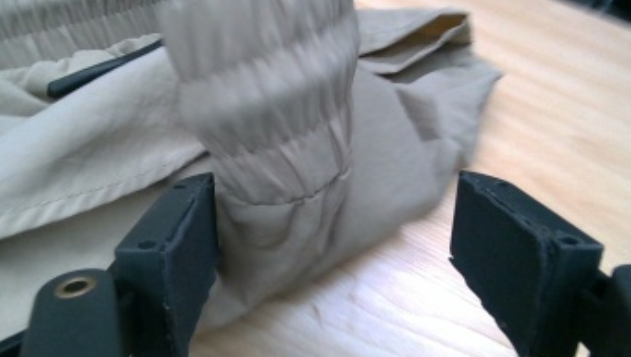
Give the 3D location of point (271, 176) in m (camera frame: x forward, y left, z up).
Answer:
(0.096, 0.011, 0.000)

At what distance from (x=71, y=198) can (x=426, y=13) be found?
9.40 inches

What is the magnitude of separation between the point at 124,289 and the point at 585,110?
12.65 inches

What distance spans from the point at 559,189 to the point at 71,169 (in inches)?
9.83

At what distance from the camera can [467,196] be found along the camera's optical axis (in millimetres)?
93

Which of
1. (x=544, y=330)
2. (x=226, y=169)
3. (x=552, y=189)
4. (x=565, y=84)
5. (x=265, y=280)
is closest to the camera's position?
(x=544, y=330)

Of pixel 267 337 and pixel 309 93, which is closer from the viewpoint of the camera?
pixel 309 93

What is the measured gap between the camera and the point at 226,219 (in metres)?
0.109

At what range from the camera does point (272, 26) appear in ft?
0.261

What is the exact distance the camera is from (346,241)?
0.594 feet

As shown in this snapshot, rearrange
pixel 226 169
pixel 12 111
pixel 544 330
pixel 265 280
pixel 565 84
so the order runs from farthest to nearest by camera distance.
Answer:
pixel 565 84, pixel 12 111, pixel 265 280, pixel 226 169, pixel 544 330

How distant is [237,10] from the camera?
75 mm

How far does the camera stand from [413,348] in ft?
0.556

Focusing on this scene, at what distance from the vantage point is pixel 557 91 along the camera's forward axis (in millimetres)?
296

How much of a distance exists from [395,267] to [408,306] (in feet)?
0.060

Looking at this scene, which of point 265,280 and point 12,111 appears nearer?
point 265,280

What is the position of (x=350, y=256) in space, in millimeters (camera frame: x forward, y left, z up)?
(187, -16, -36)

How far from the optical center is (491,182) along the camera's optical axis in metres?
0.092

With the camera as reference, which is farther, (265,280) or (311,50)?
(265,280)

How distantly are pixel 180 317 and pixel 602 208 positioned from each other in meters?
0.251

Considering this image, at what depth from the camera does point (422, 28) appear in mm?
268

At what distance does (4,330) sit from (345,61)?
13.9cm

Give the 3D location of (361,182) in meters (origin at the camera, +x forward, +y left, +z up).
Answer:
(0.189, -0.021, -0.002)
